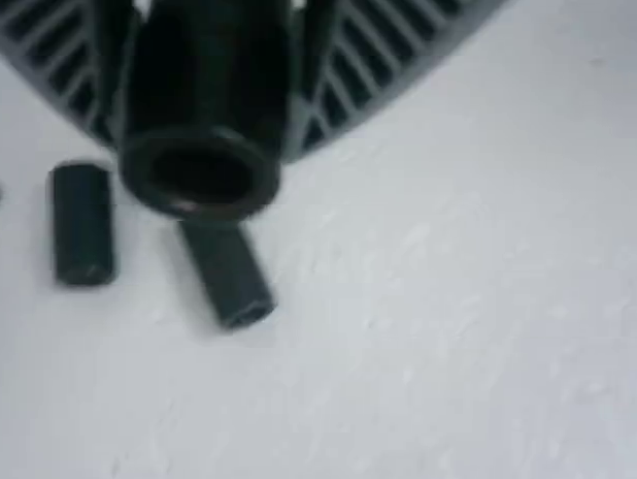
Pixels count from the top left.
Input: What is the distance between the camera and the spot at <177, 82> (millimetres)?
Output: 79
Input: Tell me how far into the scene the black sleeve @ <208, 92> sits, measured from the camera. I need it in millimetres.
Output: 78
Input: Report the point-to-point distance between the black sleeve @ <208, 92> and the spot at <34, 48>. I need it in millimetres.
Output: 27
